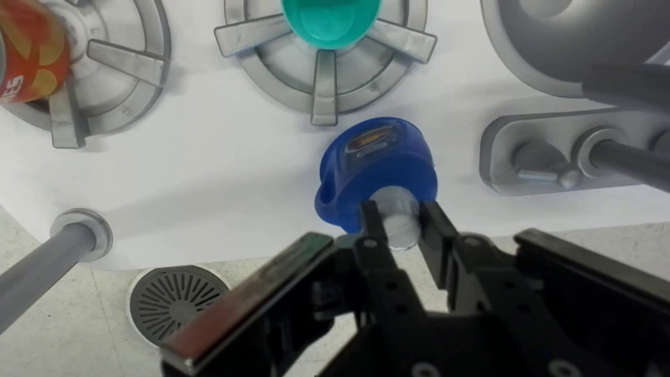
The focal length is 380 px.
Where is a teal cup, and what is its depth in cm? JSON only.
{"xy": [331, 22], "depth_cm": 20.5}
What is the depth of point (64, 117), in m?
0.249
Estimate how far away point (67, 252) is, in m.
0.266
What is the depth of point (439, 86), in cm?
27.4
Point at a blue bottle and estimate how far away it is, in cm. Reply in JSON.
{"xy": [378, 169], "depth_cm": 19.0}
